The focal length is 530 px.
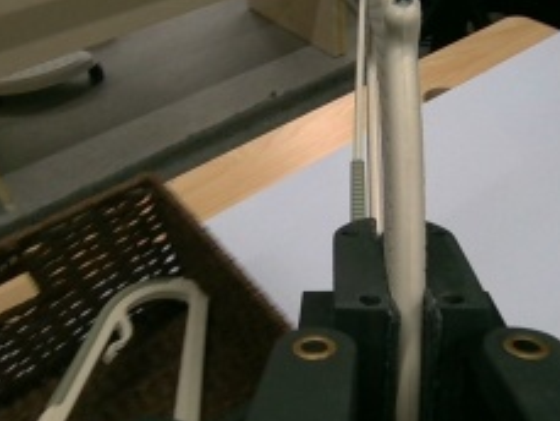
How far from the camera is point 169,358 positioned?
0.379 m

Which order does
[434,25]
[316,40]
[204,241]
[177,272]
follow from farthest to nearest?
[316,40], [434,25], [177,272], [204,241]

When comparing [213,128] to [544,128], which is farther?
[213,128]

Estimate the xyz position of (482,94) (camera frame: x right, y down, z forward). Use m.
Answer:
(0.230, -0.132, 0.586)

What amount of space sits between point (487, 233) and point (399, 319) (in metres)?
0.391

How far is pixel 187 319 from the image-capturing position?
1.319 ft

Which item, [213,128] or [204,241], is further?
[213,128]

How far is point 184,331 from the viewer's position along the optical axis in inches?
15.51

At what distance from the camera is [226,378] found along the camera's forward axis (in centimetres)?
36.5

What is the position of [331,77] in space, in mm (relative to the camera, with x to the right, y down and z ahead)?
(177, -449, 1805)

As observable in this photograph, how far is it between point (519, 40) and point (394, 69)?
716 mm

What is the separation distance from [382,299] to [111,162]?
5.218 feet

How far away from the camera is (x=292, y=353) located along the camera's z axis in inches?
2.85

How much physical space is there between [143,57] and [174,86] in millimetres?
266

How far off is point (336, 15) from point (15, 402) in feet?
5.517

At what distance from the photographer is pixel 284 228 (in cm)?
47.0

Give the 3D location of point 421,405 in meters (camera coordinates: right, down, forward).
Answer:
(0.023, 0.031, 0.081)

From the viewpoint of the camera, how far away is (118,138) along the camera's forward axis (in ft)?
5.469

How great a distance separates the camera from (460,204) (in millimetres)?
467

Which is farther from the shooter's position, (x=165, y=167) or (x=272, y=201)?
(x=165, y=167)

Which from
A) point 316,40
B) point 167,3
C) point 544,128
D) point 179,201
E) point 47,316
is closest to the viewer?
point 179,201

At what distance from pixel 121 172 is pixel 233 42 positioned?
0.770 m

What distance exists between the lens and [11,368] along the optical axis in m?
0.366
